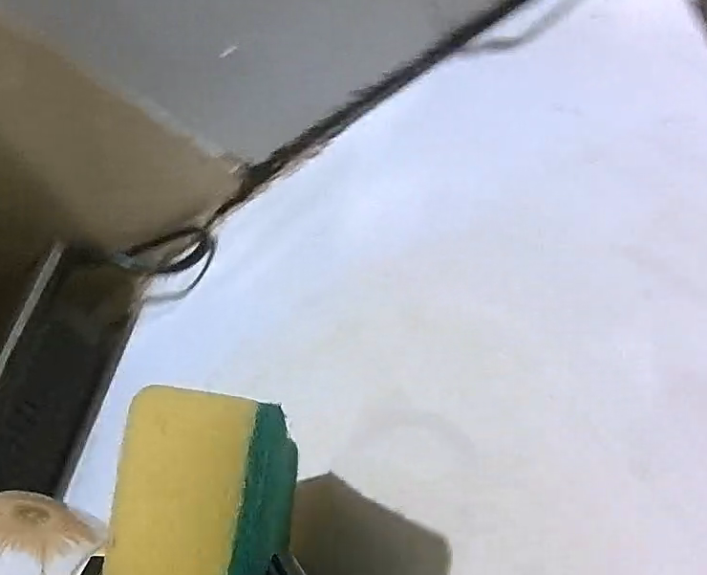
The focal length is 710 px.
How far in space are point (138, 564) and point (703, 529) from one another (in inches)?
4.75

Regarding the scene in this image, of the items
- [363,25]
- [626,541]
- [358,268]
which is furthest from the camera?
[363,25]

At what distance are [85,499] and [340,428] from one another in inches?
8.53

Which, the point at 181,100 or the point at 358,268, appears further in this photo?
the point at 181,100

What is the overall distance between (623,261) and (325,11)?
0.222m

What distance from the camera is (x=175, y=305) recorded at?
0.460m

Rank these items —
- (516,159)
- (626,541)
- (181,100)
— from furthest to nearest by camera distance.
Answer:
(181,100) → (516,159) → (626,541)

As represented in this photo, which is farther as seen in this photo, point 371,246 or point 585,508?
point 371,246

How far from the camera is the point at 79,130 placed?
17.49 inches

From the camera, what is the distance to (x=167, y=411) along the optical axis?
12.3 centimetres

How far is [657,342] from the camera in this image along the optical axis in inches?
7.10

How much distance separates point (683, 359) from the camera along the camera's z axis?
0.172 metres

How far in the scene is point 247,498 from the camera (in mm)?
119

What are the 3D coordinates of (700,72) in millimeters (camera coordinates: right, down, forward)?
(124, -78, 223)

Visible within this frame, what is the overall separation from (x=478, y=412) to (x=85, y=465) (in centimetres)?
30.6

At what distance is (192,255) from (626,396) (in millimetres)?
345

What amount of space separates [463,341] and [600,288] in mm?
52

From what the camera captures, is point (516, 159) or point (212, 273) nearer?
point (516, 159)

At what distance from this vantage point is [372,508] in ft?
0.729

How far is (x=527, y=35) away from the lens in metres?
0.320

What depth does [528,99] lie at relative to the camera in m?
0.293

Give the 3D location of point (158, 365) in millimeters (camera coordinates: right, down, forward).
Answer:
(-120, 48, 428)

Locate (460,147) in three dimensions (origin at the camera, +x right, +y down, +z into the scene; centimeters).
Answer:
(4.9, -6.2, 31.1)
